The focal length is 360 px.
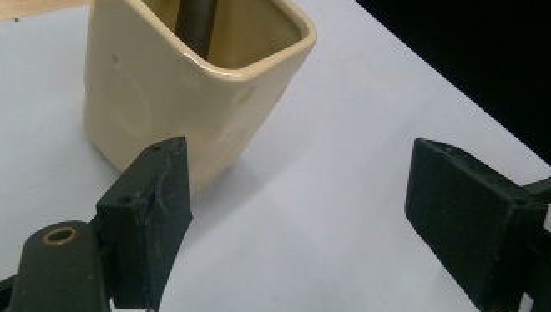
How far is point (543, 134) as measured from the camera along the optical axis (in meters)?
0.884

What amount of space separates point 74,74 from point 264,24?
136 millimetres

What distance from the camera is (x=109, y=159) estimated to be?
202 mm

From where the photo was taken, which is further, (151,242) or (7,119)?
(7,119)

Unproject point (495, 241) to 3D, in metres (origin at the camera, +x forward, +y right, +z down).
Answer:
(0.075, 0.045, 0.017)

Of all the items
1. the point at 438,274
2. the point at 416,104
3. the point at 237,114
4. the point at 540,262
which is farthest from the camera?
the point at 416,104

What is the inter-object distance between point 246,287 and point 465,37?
0.970 m

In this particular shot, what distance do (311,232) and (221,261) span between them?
0.226 feet

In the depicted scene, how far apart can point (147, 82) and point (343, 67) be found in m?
0.282

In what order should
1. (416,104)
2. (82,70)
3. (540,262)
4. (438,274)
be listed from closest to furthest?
1. (540,262)
2. (82,70)
3. (438,274)
4. (416,104)

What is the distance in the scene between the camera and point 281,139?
0.940ft

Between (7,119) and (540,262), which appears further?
(7,119)

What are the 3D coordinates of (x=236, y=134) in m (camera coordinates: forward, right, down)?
(0.180, -0.020, -0.011)

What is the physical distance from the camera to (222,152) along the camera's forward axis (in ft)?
0.627

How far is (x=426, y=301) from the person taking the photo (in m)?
0.258

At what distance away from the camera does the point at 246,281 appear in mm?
207

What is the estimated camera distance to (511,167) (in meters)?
0.419

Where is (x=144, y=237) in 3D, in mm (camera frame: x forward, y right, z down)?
(72, -26, 16)

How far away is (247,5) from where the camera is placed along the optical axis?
0.639 ft

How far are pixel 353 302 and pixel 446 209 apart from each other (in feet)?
0.528

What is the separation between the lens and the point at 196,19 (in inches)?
6.84

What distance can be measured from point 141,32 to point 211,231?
0.122 metres

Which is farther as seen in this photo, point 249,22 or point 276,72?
point 249,22
